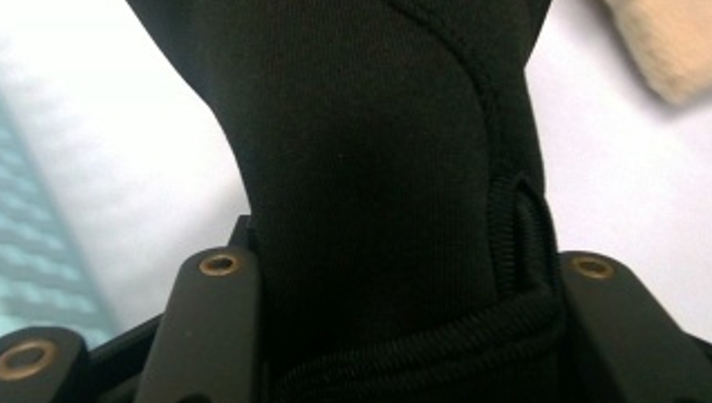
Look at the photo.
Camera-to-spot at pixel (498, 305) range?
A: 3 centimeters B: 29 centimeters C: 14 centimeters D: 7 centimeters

D: 7 centimeters

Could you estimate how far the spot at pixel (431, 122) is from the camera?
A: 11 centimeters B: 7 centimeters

B: 7 centimeters

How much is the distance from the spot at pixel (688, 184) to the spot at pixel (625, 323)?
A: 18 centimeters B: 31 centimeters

A: 18 centimeters

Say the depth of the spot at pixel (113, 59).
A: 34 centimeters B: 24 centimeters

B: 24 centimeters

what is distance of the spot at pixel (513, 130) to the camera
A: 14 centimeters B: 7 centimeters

B: 7 centimeters

